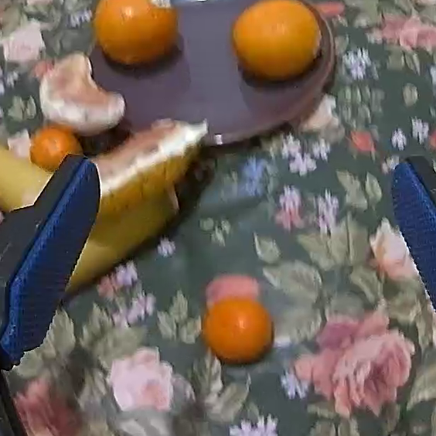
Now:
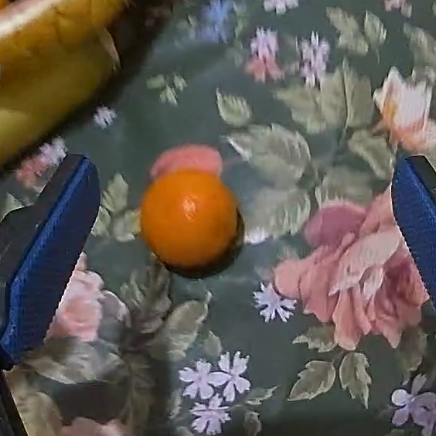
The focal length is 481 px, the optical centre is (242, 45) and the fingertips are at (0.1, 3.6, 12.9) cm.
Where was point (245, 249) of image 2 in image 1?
[275, 349]
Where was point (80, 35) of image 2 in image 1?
[156, 193]
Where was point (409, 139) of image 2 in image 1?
[394, 272]
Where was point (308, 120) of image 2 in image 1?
[321, 259]
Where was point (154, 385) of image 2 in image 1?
out of view
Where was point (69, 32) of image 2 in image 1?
[149, 193]
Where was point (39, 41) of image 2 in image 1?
[128, 200]
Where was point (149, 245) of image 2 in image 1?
[207, 344]
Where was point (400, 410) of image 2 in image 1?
out of view
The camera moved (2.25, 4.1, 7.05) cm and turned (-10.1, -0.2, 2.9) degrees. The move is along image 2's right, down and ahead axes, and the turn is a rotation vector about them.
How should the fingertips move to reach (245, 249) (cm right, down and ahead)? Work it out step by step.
In image 1: (275, 349)
Lens distortion: too large to triangulate
Depth by eye ≈ 15.6 cm
Right of the camera ≈ 0.1 cm
Down from the camera ≈ 7.1 cm
From the fingertips = (right, down, depth) - fingertips = (0.1, 7.1, 15.6) - (0.1, 3.6, 12.9) = (0.0, 3.5, 2.7) cm
Between the fingers? no
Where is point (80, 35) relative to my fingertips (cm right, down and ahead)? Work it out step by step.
In image 1: (156, 193)
Lens distortion: small
Without the rotation = (156, 193) rotated by (10.1, 0.2, -2.9) degrees = (166, 108)
Shift in x = 166 - 80 = 86 px
Pixels from centre = 166 - 242 = -76 px
Depth = (focal length * move right - pixels from centre * move ahead) / shift = (481 * 2.25 - (-76) * 7.05) / 86 = (1082.25 - (-535.8)) / 86 = 1618.05 / 86 = 18.8 cm
Right of the camera ≈ -6.6 cm
Down from the camera ≈ -0.4 cm
From the fingertips = (right, down, depth) - fingertips = (-6.6, -0.4, 18.8) - (0.1, 3.6, 12.9) = (-6.7, -4.0, 5.9) cm
Between the fingers? no
